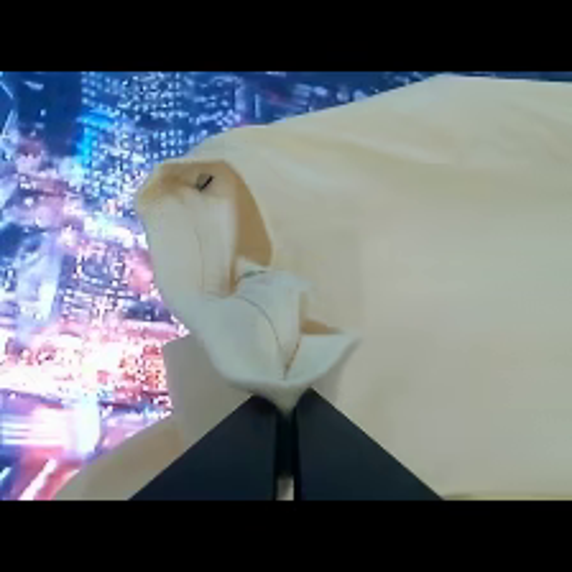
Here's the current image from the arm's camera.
Point (136,325) appears at a camera distance of 29.4 centimeters.
Looking through the camera, point (77,128) is about 31.9 centimeters away.
Depth comparison of point (98,417) and point (154,105): the farther is point (154,105).
The distance from the camera to point (37,134) is 31.5 centimeters.
The estimated distance from point (77,128) to point (37,200) is 4.5 centimeters.
The real-world distance between point (123,159) and point (37,134) is approximately 4.6 centimeters.
From the viewpoint of this photo, point (37,200) is 30.5 centimeters away.
